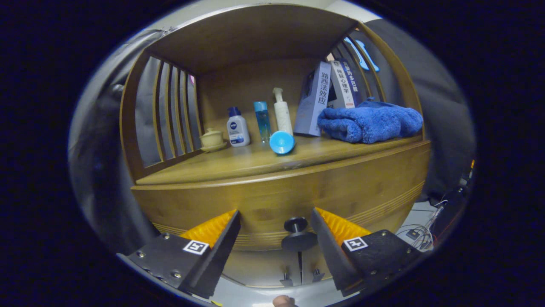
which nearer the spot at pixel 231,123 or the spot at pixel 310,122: The spot at pixel 310,122
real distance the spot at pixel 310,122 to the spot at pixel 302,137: 0.053m
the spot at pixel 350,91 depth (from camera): 0.298m
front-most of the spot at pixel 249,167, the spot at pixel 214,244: The spot at pixel 214,244
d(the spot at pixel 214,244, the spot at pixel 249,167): 0.096m
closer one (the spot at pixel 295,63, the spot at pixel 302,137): The spot at pixel 302,137
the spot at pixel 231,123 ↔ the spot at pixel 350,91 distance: 0.355m
